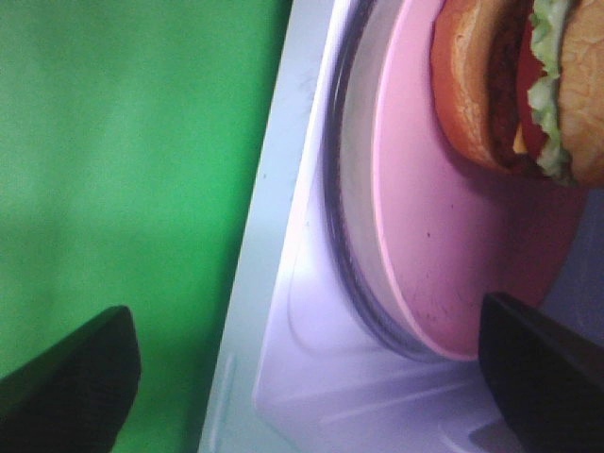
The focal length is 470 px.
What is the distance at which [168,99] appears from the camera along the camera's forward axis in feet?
0.59

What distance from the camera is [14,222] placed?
155 mm

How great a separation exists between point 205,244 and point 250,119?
0.189 ft

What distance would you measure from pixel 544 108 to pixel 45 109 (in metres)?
0.17

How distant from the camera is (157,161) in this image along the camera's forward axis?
0.18m

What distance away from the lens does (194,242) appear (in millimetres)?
200

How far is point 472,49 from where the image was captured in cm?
19.0

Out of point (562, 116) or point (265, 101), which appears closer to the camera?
point (562, 116)

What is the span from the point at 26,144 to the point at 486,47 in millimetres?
172

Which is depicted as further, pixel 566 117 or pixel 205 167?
pixel 205 167

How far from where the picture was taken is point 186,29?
0.591ft

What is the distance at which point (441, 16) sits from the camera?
199 mm

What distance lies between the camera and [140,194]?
180mm

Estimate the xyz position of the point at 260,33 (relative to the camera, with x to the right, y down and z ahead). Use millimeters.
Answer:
(-18, -74, 201)

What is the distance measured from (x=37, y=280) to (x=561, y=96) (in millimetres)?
188

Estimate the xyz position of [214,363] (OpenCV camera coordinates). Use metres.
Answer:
(-0.041, 0.072, 0.220)

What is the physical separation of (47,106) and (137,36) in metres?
0.04

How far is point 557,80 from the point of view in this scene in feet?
0.53

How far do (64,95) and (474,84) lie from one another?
0.505 feet

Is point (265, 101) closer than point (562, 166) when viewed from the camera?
No

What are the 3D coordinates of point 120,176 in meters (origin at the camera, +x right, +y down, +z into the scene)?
(-0.067, -0.012, 0.174)
